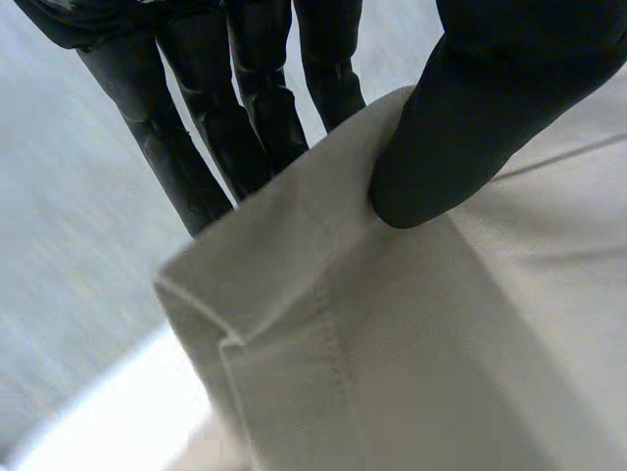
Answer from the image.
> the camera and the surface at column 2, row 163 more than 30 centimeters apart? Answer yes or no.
Yes
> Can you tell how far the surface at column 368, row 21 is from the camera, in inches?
31.3 inches
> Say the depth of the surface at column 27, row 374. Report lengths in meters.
0.601 meters
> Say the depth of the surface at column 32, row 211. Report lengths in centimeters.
58.1 centimeters
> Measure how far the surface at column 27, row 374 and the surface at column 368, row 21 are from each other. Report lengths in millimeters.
896 millimeters
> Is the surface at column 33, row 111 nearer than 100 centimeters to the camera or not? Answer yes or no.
Yes
